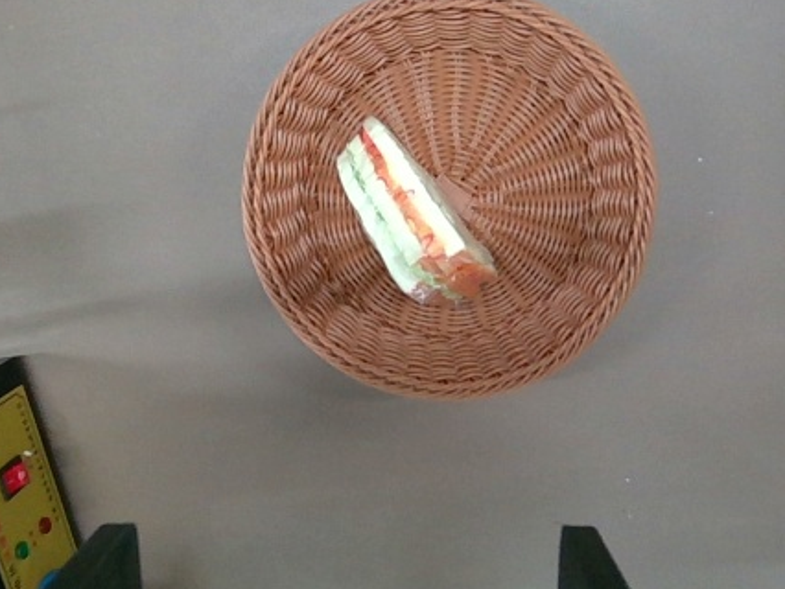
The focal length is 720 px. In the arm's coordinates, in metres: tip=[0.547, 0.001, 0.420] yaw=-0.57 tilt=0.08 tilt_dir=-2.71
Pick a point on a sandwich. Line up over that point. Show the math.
Sandwich: at (413, 216)
Spot straight below the gripper: (405, 285)
Offset right in the image ~ 0.005 m
Offset up in the image ~ 0.040 m
Image right, in the arm's axes = (cos(yaw), sin(yaw)) = (cos(-0.57), sin(-0.57)) = (0.842, -0.540)
Image up, in the arm's axes = (-sin(yaw), cos(yaw)) = (0.540, 0.842)
Move = offset right * image right + offset up * image up = 0.005 * (0.842, -0.540) + 0.040 * (0.540, 0.842) = (0.026, 0.031) m
New position = tip + move = (0.547, 0.001) + (0.026, 0.031) = (0.573, 0.032) m
Length of the move = sqrt(0.026**2 + 0.031**2) = 0.040 m
Lined up to begin with (within 0.02 m)? 0.040 >= 0.02, so no
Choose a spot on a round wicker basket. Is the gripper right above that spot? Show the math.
Round wicker basket: at (551, 133)
Spot straight below the gripper: (405, 285)
Offset right in the image ~ 0.105 m
Offset up in the image ~ 0.091 m
Image right, in the arm's axes = (cos(yaw), sin(yaw)) = (cos(-0.57), sin(-0.57)) = (0.842, -0.540)
Image up, in the arm's axes = (-sin(yaw), cos(yaw)) = (0.540, 0.842)
Move = offset right * image right + offset up * image up = 0.105 * (0.842, -0.540) + 0.091 * (0.540, 0.842) = (0.138, 0.020) m
New position = tip + move = (0.547, 0.001) + (0.138, 0.020) = (0.685, 0.021) m
Length of the move = sqrt(0.138**2 + 0.020**2) = 0.139 m
Lined up (within 0.02 m)? 0.139 >= 0.02, so no
